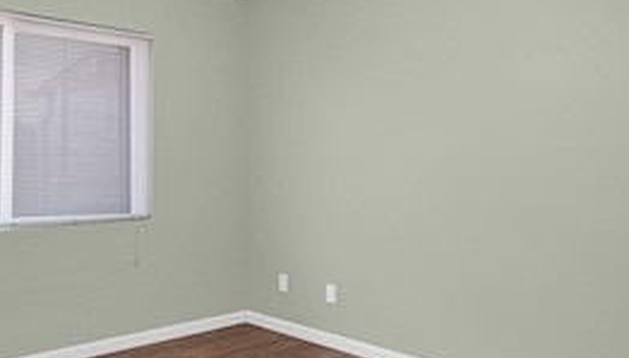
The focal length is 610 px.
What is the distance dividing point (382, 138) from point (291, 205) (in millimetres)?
816

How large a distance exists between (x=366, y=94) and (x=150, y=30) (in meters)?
1.40

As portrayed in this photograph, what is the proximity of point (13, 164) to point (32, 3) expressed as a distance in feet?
2.96

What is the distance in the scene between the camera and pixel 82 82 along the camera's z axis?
3489mm

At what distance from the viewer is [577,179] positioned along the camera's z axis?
306 cm

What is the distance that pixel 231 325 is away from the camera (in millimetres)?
4241

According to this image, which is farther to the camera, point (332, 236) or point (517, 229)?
point (332, 236)

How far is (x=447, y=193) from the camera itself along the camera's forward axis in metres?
3.45

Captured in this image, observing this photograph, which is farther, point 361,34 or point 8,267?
point 361,34

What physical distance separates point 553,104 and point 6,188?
2.80m

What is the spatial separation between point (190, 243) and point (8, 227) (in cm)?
125

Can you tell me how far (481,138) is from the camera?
3.32 metres

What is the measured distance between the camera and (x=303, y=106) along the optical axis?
4.04 meters

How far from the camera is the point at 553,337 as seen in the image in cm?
315

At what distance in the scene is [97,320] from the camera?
11.3 feet

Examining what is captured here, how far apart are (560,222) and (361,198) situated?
1.08 m

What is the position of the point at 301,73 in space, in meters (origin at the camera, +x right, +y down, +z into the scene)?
(-0.13, -0.70, 4.04)

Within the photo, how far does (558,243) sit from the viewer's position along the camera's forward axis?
312 centimetres

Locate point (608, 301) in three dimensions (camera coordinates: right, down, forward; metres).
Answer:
(1.22, 0.52, 3.00)

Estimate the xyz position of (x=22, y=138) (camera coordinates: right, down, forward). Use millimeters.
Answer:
(-1665, -231, 3189)
